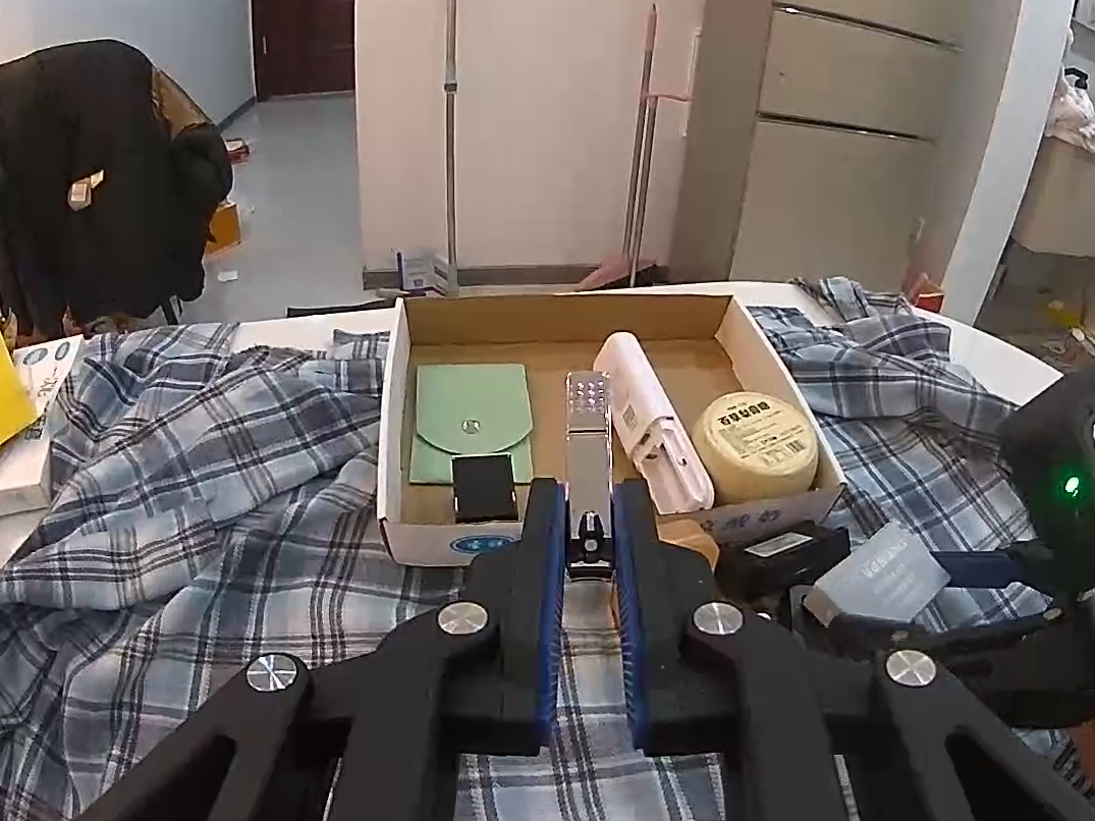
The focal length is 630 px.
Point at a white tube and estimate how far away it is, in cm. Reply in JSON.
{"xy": [650, 422], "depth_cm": 34.3}
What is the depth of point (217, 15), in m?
2.90
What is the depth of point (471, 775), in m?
0.20
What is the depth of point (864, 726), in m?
0.06
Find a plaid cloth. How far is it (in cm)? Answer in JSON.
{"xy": [181, 462], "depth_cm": 29.5}
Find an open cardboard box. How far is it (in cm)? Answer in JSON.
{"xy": [568, 320], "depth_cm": 43.5}
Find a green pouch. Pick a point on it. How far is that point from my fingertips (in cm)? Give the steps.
Where the fingertips would meet: at (585, 497), depth ≈ 13.1 cm
Green pouch: at (472, 422), depth ≈ 36.5 cm
Ahead = object depth − fingertip depth = 36.5 − 13.1 = 23.4 cm
Right of the fingertips ≈ -6.8 cm
Down from the fingertips ≈ 1.7 cm
Total distance = √(ahead² + right² + down²) = √(23.4² + (-6.8)² + 1.7²) = 24.4 cm
